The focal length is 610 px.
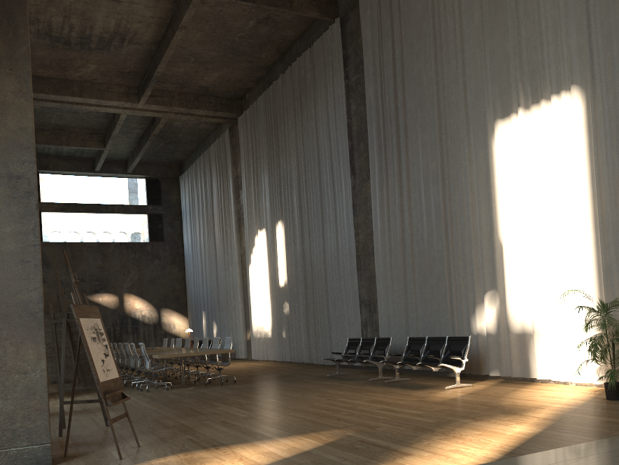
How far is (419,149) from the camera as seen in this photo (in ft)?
41.7

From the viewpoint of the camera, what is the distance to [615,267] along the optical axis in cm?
844

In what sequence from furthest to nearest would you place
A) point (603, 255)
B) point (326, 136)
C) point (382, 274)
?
1. point (326, 136)
2. point (382, 274)
3. point (603, 255)

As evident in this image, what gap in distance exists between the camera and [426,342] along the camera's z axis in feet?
36.3

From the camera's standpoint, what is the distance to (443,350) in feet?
34.5

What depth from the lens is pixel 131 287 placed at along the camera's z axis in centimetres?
2929

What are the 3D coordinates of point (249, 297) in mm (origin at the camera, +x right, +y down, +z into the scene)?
(-2130, 2293, 21714)

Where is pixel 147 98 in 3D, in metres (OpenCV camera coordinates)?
(-5.37, -4.40, 21.37)

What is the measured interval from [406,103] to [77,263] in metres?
20.2

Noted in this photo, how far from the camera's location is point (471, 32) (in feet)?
37.3

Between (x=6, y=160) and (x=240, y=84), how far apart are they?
16.1 meters

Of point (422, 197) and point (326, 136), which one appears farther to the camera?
point (326, 136)

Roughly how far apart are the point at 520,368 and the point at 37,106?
1920 centimetres

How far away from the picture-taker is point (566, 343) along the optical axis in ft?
30.1

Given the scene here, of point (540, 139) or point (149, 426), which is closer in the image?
point (149, 426)

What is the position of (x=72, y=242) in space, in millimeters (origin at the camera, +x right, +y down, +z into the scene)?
(-10822, 499, 28528)

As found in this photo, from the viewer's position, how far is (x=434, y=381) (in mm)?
11023

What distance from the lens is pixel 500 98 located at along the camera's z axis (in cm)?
1065

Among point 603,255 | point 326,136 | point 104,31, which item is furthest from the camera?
point 104,31

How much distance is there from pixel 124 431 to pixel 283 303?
11.5 metres

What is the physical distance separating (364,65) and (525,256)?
6.78 metres

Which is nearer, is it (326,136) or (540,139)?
(540,139)

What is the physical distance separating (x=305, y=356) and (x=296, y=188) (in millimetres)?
4867
